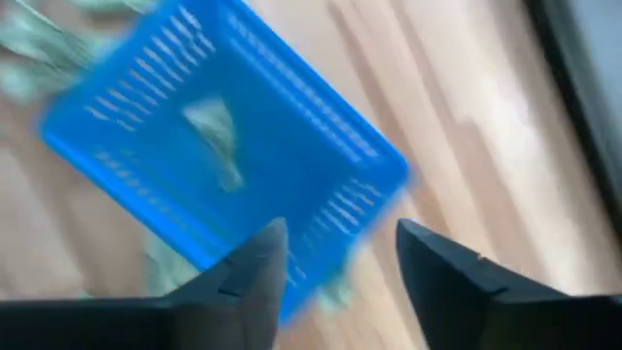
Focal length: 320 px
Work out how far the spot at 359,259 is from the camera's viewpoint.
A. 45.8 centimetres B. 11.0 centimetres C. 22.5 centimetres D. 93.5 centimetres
C.

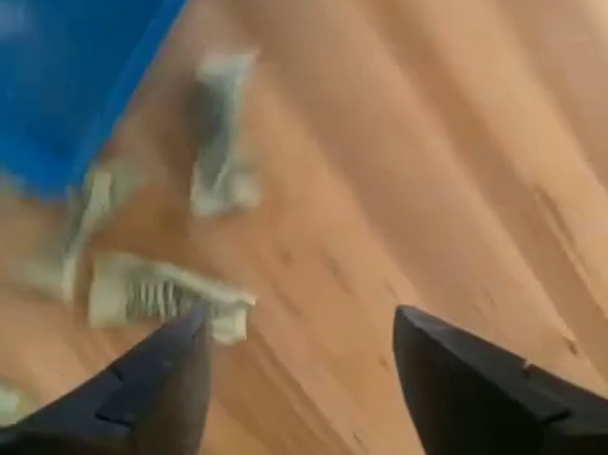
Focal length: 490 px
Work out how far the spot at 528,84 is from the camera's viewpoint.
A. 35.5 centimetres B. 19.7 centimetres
B.

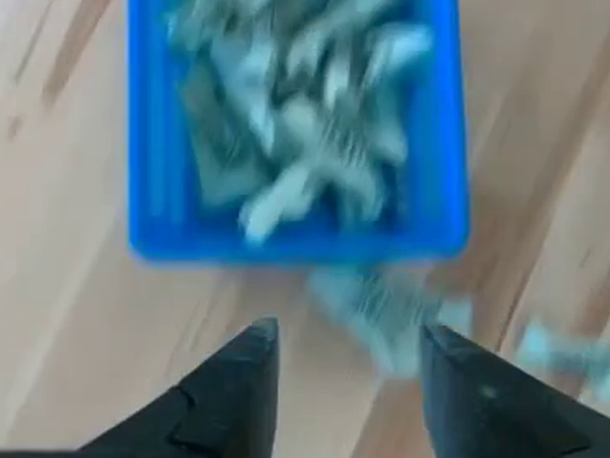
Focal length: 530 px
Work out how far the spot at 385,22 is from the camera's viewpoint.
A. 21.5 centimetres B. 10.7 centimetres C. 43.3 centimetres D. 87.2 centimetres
A.

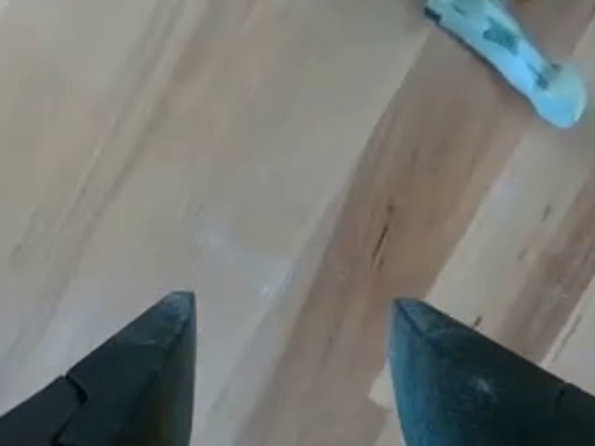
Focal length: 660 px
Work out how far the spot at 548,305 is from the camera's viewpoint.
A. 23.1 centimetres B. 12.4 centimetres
A.

